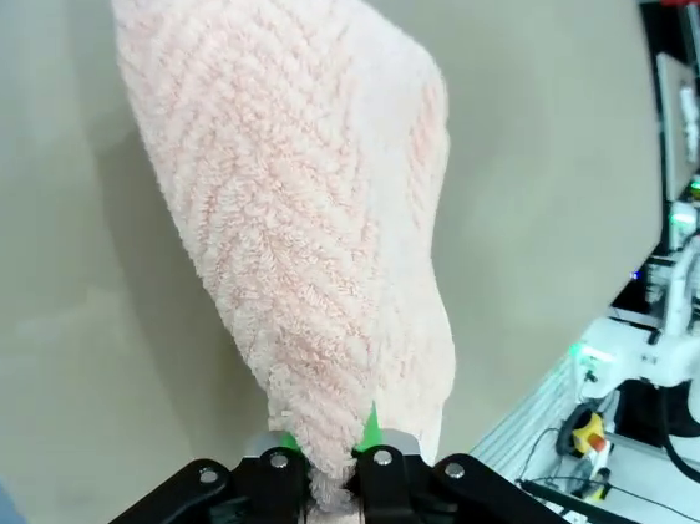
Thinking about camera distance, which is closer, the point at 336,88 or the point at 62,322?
the point at 336,88

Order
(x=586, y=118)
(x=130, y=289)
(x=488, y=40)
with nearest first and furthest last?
1. (x=130, y=289)
2. (x=488, y=40)
3. (x=586, y=118)

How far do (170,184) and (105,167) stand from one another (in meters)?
0.106

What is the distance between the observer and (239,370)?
245 millimetres

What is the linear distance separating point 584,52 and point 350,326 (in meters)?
0.606

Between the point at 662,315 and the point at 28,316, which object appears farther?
the point at 662,315

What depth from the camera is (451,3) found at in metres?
0.330

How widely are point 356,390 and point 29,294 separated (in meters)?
0.157

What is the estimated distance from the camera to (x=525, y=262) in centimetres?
44.1

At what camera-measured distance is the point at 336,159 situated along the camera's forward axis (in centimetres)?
11.2

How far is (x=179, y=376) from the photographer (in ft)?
0.729

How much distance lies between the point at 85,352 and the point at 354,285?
152 mm

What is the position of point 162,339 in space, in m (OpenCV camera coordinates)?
(-0.095, 0.039, 0.214)

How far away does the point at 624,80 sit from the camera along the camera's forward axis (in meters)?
0.651

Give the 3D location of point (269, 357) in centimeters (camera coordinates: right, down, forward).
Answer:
(-2.0, 2.4, 11.1)

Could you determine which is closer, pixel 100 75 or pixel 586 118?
pixel 100 75

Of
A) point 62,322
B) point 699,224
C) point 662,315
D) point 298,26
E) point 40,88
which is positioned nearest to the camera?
point 298,26

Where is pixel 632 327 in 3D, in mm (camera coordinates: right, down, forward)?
(630, 139, 865)

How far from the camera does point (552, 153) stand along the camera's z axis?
18.14 inches

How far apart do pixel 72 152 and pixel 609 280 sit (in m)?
0.723

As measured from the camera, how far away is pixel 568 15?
484mm

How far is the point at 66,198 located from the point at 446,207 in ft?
0.867

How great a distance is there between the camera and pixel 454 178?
348 mm
